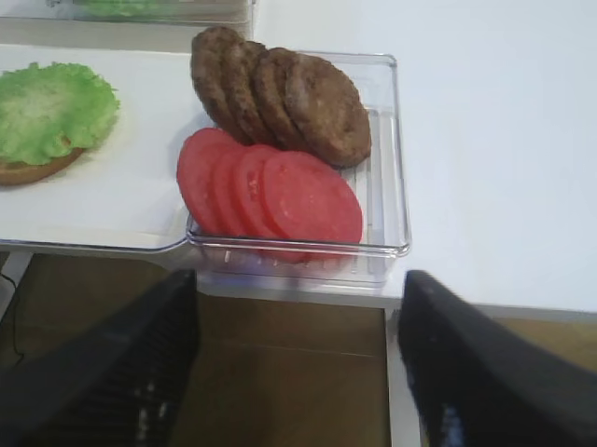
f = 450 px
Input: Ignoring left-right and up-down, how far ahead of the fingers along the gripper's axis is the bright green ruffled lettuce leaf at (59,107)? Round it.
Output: 27 cm
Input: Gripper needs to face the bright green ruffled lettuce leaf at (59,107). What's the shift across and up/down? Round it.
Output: 19 cm left; 1 cm up
